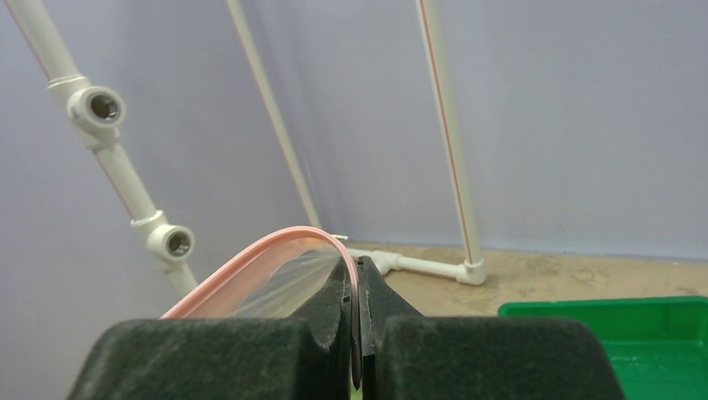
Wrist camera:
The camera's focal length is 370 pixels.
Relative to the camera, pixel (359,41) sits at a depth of 72 cm.
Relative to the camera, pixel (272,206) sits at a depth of 82 cm.
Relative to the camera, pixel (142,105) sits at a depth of 61 cm.
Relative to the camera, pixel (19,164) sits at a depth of 48 cm.
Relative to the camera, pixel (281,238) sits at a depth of 13 cm.
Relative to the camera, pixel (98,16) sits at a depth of 56 cm.
